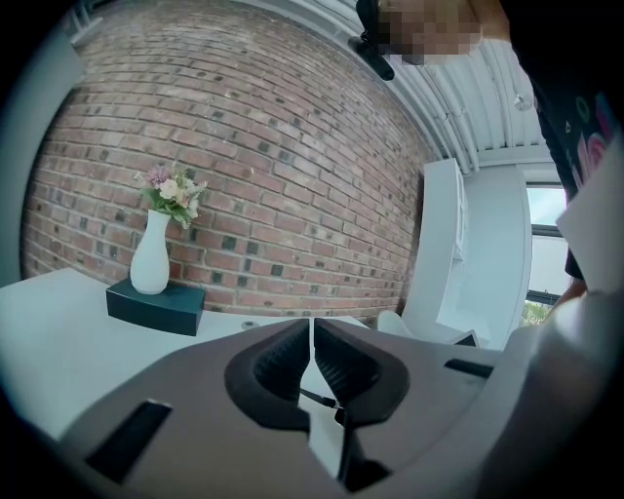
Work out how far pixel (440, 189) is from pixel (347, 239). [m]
~0.927 m
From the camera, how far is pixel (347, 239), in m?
~0.700 m
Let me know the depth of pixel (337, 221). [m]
~0.660 m
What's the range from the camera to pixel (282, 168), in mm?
~511 mm
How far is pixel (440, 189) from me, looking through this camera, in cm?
~88.3 cm
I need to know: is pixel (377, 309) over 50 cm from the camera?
Yes
